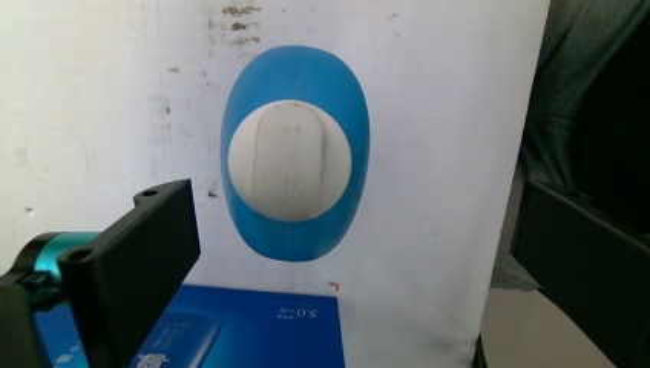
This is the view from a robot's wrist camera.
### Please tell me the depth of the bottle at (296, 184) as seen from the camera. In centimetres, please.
Estimated at 8.1 cm.

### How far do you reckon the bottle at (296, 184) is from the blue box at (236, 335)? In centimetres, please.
Roughly 20.3 cm.

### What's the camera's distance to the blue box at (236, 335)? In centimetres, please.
24.2 cm.

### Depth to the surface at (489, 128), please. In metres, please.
I'd estimate 0.278 m.

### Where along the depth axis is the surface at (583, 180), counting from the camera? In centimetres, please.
Close to 38.2 cm.

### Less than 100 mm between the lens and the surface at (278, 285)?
no

